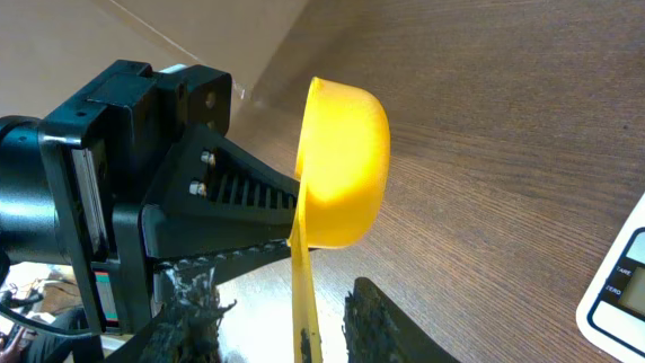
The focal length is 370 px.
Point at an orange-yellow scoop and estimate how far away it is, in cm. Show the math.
Location: (343, 152)
Opposite edges: (295, 218), (369, 228)
Span in the image = sqrt((369 - 295)^2 + (228 - 218)^2) = 75 px
Physical span: about 2.8 cm
Distance from the camera = focal length * physical span / span in the image = 370 * 2.8 / 75 = 13.8 cm
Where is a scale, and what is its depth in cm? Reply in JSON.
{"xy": [613, 308], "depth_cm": 17.6}
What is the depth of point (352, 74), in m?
0.516
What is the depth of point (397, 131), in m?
0.386
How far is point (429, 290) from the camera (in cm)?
27.2
